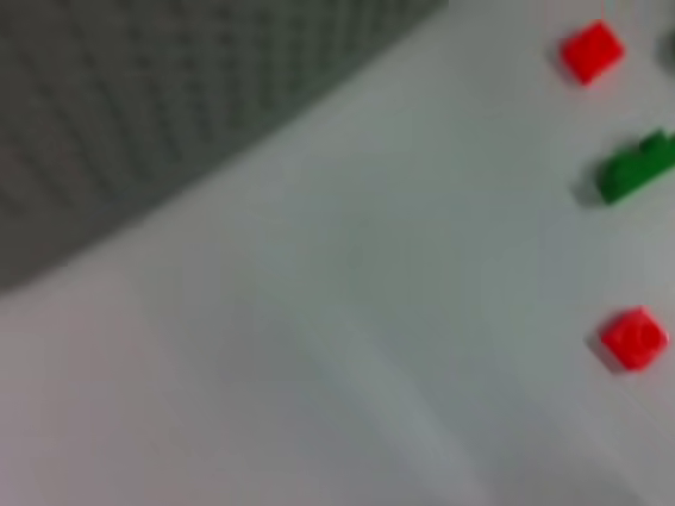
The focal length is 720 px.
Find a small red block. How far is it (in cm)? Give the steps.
Pixel: (593, 50)
Edge pixels: (578, 34), (605, 69)
Size in the image = sqrt((605 - 578)**2 + (69 - 34)**2) = 44 px
Real size ~ 1.6 cm
Depth = focal length * real size / size in the image = 720 * 1.6 / 44 = 26.2 cm
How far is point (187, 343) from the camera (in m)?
0.23
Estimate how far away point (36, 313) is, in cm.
23.0
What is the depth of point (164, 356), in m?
0.23
